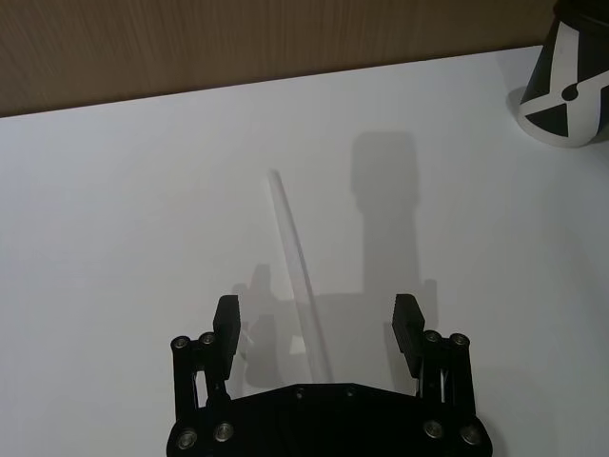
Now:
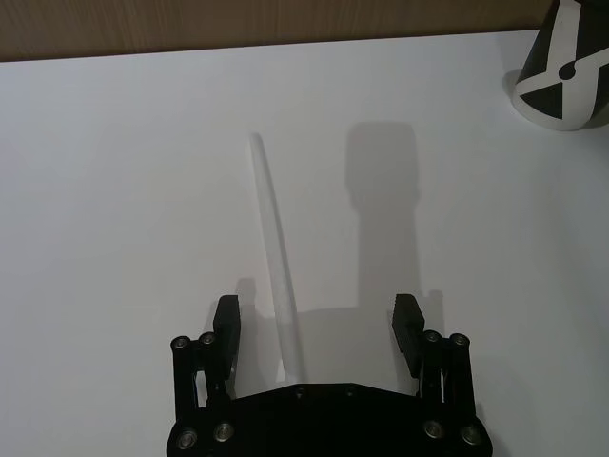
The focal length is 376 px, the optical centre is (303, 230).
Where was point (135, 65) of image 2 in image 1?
[153, 107]
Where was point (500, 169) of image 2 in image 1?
[511, 191]
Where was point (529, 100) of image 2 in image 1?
[534, 120]
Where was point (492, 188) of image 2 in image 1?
[503, 210]
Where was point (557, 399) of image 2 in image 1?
[582, 422]
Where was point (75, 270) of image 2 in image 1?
[111, 313]
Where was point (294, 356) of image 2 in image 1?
hidden
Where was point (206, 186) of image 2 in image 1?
[228, 223]
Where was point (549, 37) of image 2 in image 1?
[550, 62]
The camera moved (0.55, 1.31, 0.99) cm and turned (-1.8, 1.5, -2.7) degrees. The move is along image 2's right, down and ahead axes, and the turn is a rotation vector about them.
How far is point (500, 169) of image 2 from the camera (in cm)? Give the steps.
Same point in image 1: (511, 191)
Lens distortion: small
Without the rotation = (511, 191) rotated by (1.8, -1.5, 2.7) degrees = (501, 189)
Disparity in y = 189 − 169 = 20 px
Pixels from centre = 189 − 230 = -41 px
Depth = (focal length × move down − pixels from centre × move ahead) ÷ disparity = (376 × 1.31 − (-41) × 0.99) ÷ 20 = (492.56 − (-40.59)) ÷ 20 = 533.15 ÷ 20 = 26.7 cm
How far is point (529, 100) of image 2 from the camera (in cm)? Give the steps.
Same point in image 1: (534, 120)
Lens distortion: small
Without the rotation = (534, 120) rotated by (1.8, -1.5, 2.7) degrees = (528, 120)
Disparity in y = 120 − 100 = 20 px
Pixels from centre = 120 − 230 = -110 px
Depth = (focal length × move down − pixels from centre × move ahead) ÷ disparity = (376 × 1.31 − (-110) × 0.99) ÷ 20 = (492.56 − (-108.9)) ÷ 20 = 601.46 ÷ 20 = 30.1 cm
